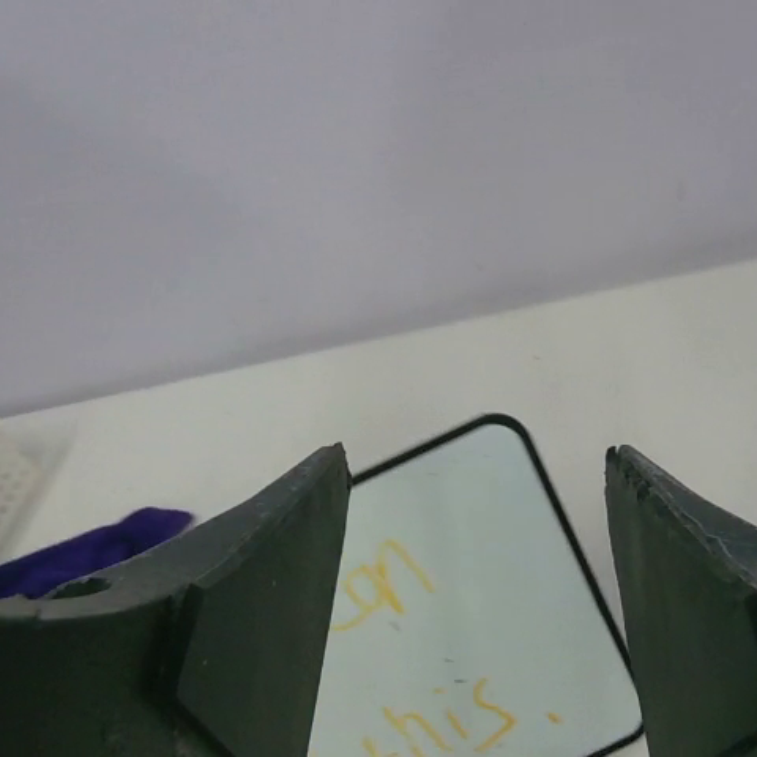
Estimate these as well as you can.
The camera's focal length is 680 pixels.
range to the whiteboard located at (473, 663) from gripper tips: 0.26 metres
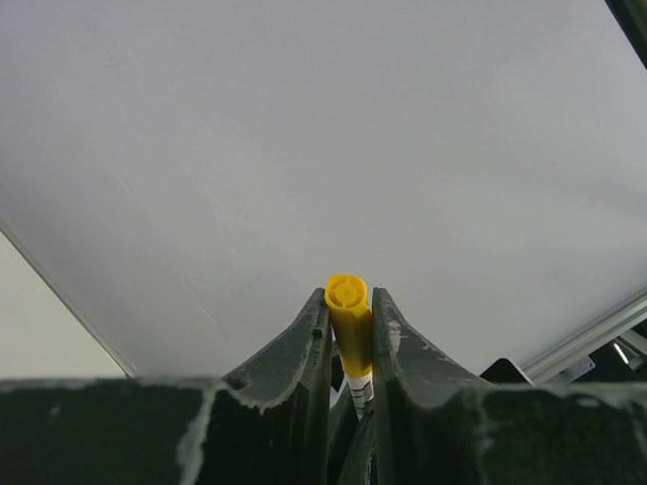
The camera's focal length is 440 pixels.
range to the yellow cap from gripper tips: 0.03 metres
